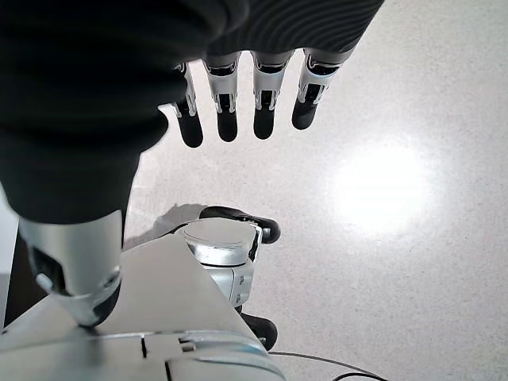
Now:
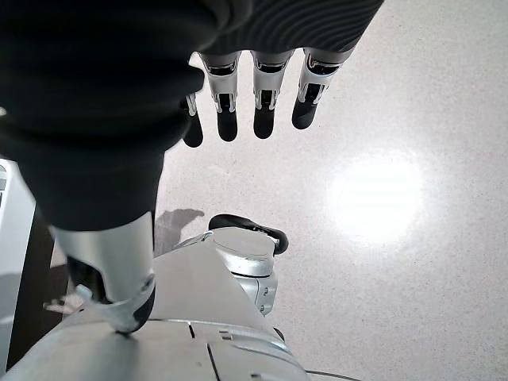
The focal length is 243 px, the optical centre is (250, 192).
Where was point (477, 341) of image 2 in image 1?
[475, 330]
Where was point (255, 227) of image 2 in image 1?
[245, 217]
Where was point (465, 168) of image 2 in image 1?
[463, 152]
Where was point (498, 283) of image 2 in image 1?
[497, 271]
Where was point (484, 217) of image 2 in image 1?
[483, 203]
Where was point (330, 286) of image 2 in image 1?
[323, 277]
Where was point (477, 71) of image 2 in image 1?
[476, 48]
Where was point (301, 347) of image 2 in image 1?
[294, 338]
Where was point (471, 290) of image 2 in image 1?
[468, 278]
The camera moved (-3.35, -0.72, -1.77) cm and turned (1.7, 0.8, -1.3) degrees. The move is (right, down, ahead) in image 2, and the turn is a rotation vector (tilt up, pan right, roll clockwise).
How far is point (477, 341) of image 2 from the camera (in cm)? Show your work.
In image 1: (475, 330)
Lens distortion: small
Corrected for the turn = (475, 330) rotated by (-1.7, -0.8, 1.3) degrees = (469, 343)
Disparity in x = 469 - 477 = -8 px, too small to triangulate
Depth: about 52.9 cm
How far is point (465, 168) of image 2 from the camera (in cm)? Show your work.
In image 1: (463, 152)
Lens distortion: small
Corrected for the turn = (463, 152) rotated by (-1.7, -0.8, 1.3) degrees = (457, 165)
Disparity in x = 457 - 465 = -8 px, too small to triangulate
Depth: about 58.3 cm
